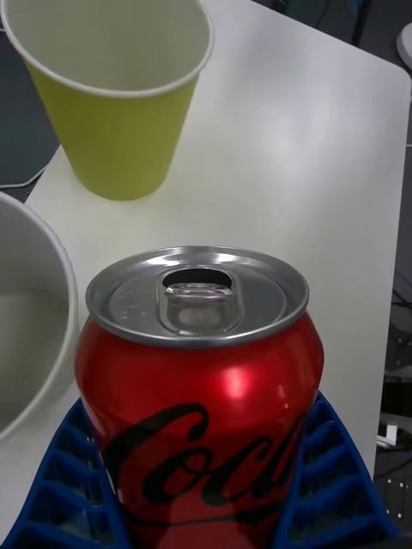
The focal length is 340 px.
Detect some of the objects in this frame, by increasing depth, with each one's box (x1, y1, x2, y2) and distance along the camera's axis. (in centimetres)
white paper cup: [0, 193, 78, 439], 44.1 cm
yellow-green paper cup: [2, 0, 213, 200], 50.2 cm

